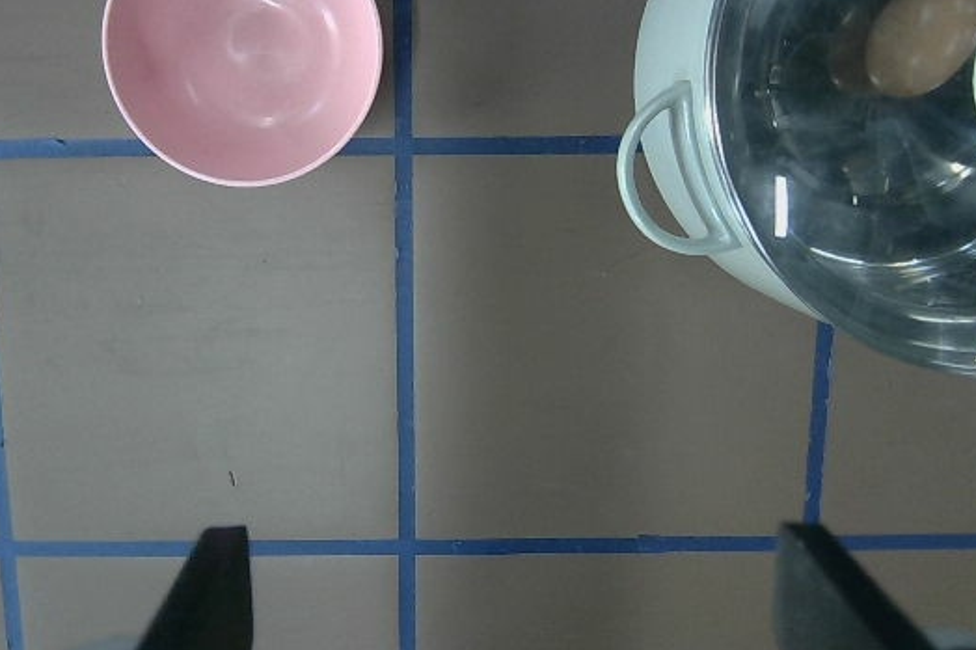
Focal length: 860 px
- horizontal and vertical fingertip correction for the pot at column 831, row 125: 183 mm to the right, then 84 mm up.
- measured fingertip distance to the egg: 346 mm.
- measured fingertip distance to the pink bowl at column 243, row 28: 360 mm.
- the pot distance along gripper axis: 280 mm.
